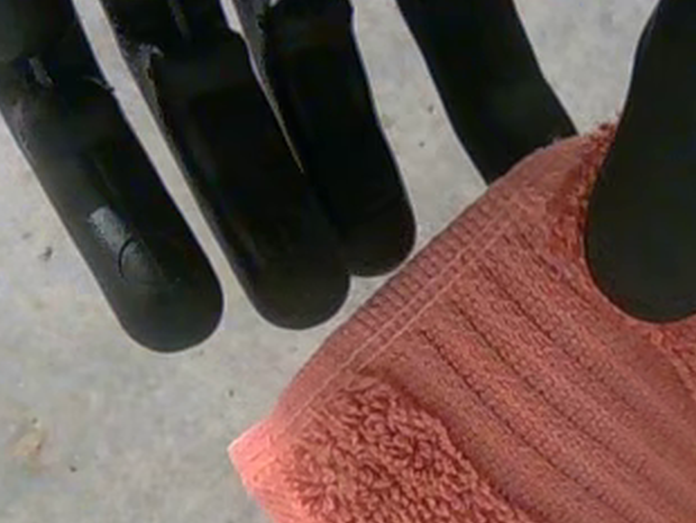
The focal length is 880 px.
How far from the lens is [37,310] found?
65.8cm

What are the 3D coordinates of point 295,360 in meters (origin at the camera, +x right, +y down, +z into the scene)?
(-0.039, 0.075, 0.666)

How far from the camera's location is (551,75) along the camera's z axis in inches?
29.44

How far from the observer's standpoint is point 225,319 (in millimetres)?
669

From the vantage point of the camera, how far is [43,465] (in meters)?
0.629

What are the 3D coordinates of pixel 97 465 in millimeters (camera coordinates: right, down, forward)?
(-179, 147, 632)

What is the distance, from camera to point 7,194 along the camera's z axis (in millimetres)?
679

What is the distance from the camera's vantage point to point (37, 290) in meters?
0.662

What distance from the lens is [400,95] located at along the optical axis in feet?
2.393

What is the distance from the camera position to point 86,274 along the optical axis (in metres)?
0.668

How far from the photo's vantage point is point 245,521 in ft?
2.066

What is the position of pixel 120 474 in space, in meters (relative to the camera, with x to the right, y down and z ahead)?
(-0.163, 0.154, 0.631)
